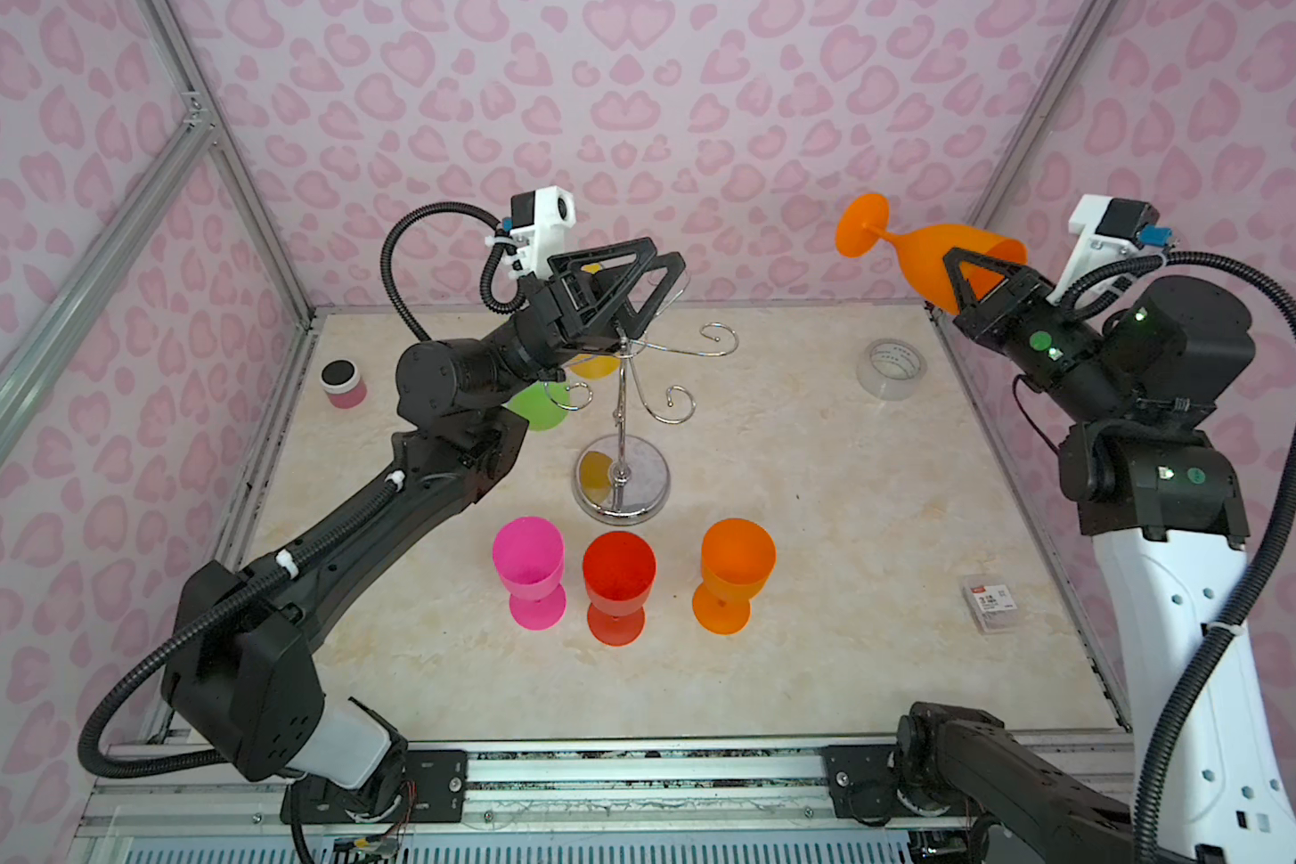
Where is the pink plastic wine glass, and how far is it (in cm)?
(529, 555), 79.3 cm
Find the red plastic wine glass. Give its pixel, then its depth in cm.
(619, 567), 75.2 cm
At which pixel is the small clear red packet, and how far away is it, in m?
(994, 607), 0.853 m
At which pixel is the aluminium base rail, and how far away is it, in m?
(776, 803), 0.739 m
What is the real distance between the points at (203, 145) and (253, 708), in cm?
77.0
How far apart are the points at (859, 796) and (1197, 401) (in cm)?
55.6
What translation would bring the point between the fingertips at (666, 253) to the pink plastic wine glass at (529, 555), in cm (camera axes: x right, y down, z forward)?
-12.9, 31.2, 28.5
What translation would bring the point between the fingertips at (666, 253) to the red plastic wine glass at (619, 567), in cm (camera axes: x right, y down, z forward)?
-2.4, 31.4, 24.3
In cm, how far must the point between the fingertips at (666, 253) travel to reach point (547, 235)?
10.3
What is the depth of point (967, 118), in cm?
98.5
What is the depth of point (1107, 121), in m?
0.875
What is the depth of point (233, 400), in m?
1.051
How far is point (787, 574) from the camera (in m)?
0.911
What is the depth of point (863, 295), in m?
1.256
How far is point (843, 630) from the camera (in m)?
0.862
